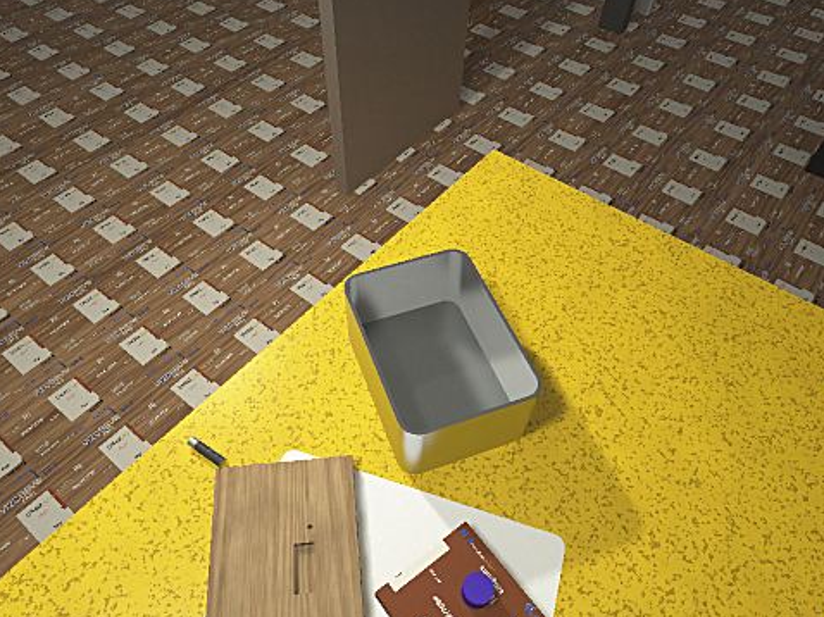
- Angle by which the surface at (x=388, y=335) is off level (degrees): 0
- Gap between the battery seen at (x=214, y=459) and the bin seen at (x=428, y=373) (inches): 6.3
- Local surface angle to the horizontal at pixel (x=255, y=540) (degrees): 0
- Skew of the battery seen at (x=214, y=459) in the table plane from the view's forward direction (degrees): 59
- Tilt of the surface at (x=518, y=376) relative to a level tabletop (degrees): 90
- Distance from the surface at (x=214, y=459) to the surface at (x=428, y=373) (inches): 9.4
